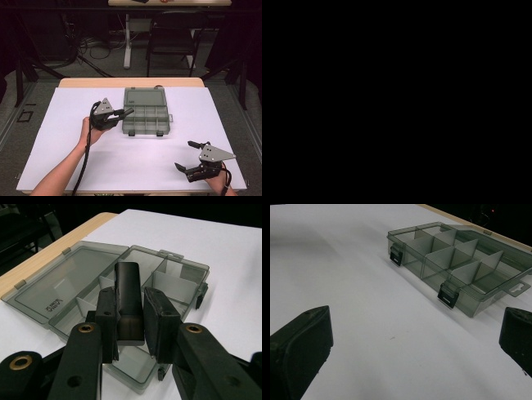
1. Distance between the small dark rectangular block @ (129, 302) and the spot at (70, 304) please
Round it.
14cm
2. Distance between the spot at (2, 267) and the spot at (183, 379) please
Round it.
167cm
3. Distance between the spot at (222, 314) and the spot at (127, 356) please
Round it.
14cm
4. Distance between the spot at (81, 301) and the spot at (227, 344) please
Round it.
19cm
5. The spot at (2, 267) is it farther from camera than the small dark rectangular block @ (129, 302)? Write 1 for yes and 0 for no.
1
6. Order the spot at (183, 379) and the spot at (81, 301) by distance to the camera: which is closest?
the spot at (183, 379)
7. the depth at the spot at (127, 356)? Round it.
21cm
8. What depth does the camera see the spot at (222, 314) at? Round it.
26cm
